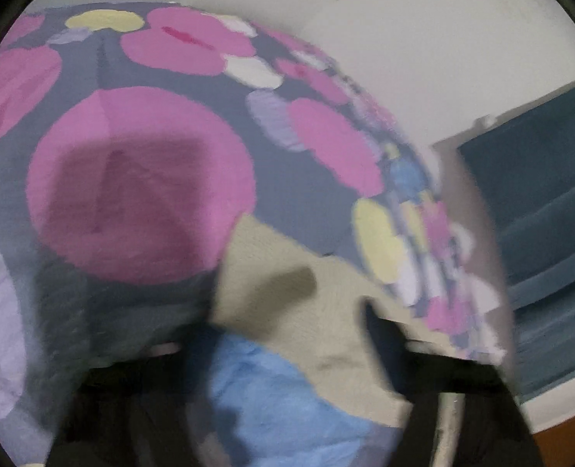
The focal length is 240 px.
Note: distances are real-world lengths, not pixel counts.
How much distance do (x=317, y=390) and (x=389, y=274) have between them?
0.15 meters

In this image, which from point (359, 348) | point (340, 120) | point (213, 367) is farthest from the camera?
point (340, 120)

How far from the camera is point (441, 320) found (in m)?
0.31

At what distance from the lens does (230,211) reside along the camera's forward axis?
136 mm

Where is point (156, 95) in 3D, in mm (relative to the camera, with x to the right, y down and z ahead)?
(-94, -99, 129)

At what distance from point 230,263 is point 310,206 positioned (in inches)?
3.57

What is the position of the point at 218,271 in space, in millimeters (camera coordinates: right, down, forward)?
(-35, 19, 116)

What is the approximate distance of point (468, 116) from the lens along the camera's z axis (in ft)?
1.53

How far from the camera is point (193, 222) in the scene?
0.384 ft

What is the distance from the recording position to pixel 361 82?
57.7 cm

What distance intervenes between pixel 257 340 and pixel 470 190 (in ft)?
2.47

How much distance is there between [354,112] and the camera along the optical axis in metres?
0.39

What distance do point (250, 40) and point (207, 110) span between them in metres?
0.24

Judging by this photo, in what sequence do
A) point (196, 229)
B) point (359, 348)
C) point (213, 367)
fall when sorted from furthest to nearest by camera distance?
point (359, 348), point (196, 229), point (213, 367)

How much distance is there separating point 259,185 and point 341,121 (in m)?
0.23

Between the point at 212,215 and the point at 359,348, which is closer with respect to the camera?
the point at 212,215

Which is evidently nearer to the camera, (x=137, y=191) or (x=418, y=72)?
(x=137, y=191)

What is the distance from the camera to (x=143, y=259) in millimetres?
93

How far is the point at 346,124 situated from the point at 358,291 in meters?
0.26

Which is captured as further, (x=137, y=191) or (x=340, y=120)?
(x=340, y=120)

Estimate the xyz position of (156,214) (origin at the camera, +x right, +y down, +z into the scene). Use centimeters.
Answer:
(-6.5, -1.0, 10.5)

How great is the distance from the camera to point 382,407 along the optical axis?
14.8 cm

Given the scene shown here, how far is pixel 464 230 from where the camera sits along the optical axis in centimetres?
61.9
